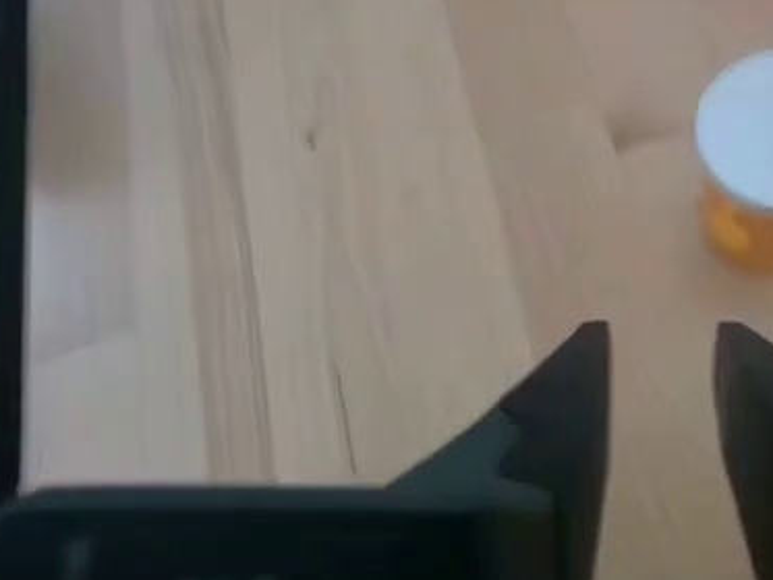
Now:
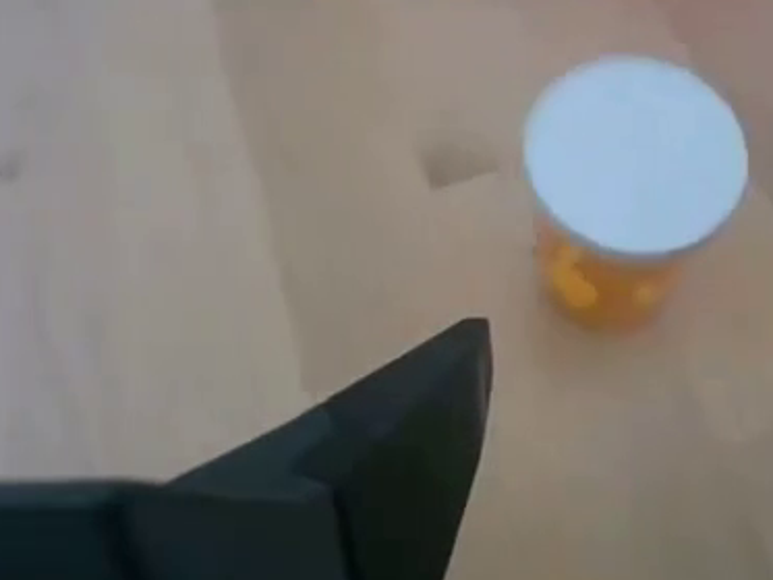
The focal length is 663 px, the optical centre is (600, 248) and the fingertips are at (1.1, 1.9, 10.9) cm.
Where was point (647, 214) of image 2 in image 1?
out of view
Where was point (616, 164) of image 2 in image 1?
[767, 138]
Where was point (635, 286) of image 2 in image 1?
out of view
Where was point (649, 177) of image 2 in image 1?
out of view
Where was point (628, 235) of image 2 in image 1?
out of view
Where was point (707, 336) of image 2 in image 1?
out of view
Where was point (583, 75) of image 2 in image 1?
[744, 67]
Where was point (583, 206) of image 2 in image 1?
[740, 171]
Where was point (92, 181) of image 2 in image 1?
[364, 149]
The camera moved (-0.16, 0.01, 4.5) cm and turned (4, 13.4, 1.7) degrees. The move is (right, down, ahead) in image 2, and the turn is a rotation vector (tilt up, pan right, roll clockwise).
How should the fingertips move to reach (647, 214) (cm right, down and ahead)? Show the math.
Same point in image 1: out of view, so can't triangulate
Estimated depth: about 12.9 cm
Right of the camera = (x - centre x) * depth / focal length = (647 - 600) * 12.9 / 663 = 0.9 cm
Down from the camera = (y - centre y) * depth / focal length = (214 - 248) * 12.9 / 663 = -0.7 cm
Offset = (right, down, depth) - fingertips = (0.9, -0.7, 12.9) - (1.1, 1.9, 10.9) = (-0.2, -2.6, 2.0) cm
Between the fingers? no
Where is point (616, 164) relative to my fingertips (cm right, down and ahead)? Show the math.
Same point in image 1: (767, 138)
Lens distortion: small
With the camera's turn undone = (767, 138) rotated by (-4, -13.4, -1.7) degrees = (605, 185)
Parallax in y = 185 - 164 = 21 px
Pixels from centre = 185 - 248 = -63 px
Depth = (focal length * move down - pixels from centre * move ahead) / parallax = (663 * 0.01 - (-63) * 4.5) / 21 = (6.63 - (-283.5)) / 21 = 290.13 / 21 = 13.8 cm
Right of the camera = (x - centre x) * depth / focal length = (616 - 600) * 13.8 / 663 = 0.3 cm
Down from the camera = (y - centre y) * depth / focal length = (164 - 248) * 13.8 / 663 = -1.7 cm
Offset = (right, down, depth) - fingertips = (0.3, -1.7, 13.8) - (1.1, 1.9, 10.9) = (-0.8, -3.6, 2.9) cm
Between the fingers? no
